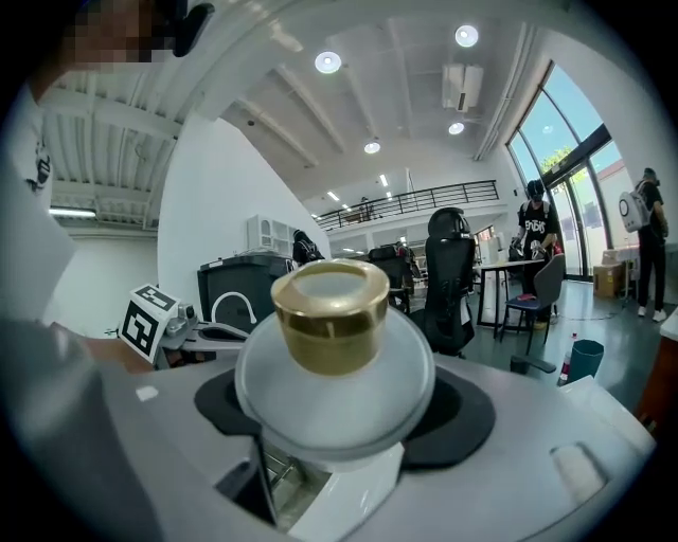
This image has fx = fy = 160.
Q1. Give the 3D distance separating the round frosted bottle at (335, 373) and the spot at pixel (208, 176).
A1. roughly 2463 mm

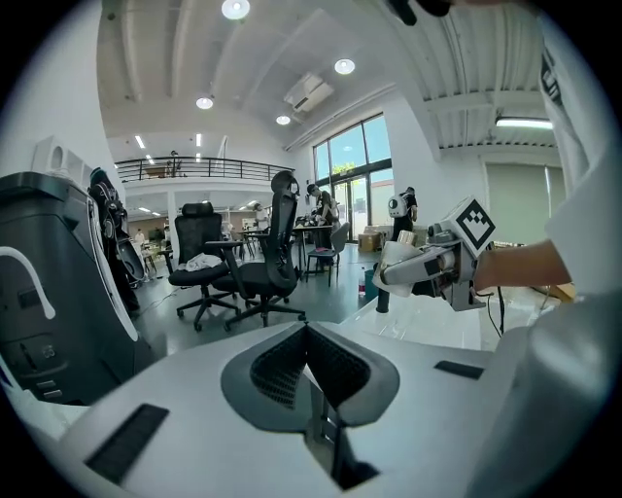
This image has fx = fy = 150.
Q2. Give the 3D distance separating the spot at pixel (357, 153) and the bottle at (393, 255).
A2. roughly 5470 mm

